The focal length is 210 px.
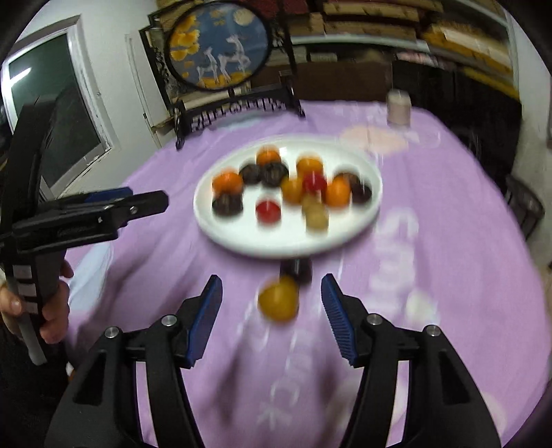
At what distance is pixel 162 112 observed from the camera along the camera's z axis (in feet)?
4.250

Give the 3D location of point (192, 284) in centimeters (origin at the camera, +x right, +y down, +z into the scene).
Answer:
(-9.1, 6.6, 22.0)

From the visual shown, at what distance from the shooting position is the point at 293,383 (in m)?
0.135

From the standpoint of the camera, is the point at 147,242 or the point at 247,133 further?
the point at 247,133

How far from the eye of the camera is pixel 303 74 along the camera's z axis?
100.7 centimetres

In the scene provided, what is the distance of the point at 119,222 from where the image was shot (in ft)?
0.361

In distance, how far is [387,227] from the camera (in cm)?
22.8

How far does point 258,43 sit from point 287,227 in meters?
0.546

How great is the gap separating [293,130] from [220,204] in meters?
0.325

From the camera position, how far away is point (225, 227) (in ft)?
0.869

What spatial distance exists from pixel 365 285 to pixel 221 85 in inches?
24.15

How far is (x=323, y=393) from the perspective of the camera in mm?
124

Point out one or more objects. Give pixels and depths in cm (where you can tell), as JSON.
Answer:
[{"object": "black stand", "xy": [221, 45]}, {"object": "white plate", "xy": [242, 238]}, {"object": "orange-yellow fruit", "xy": [278, 300], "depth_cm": 16.6}, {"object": "dark fruit", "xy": [298, 269], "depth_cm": 18.9}, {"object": "pale cup", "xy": [398, 107], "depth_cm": 39.5}]

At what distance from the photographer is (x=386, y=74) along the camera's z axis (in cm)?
82.7

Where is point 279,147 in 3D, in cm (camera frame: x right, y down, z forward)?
(1.2, -14.1, 36.6)

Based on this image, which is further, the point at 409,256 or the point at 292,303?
the point at 409,256

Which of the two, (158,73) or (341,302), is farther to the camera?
(158,73)

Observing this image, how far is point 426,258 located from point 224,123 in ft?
2.096
